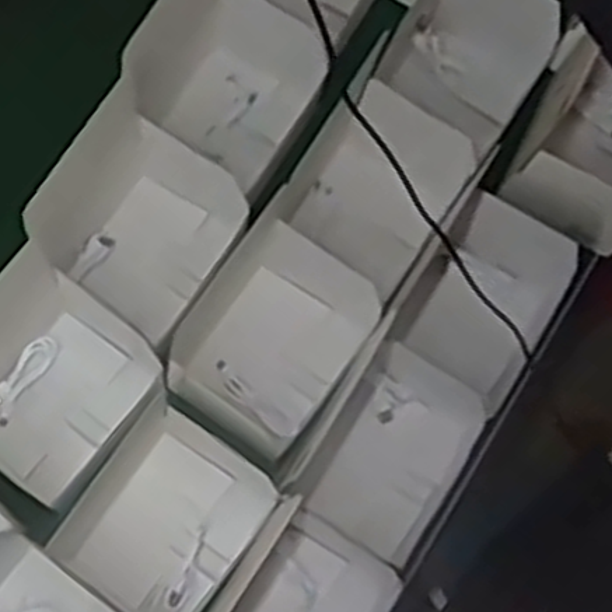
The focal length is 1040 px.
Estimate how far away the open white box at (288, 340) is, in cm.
85.3
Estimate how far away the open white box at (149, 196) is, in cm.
88.9
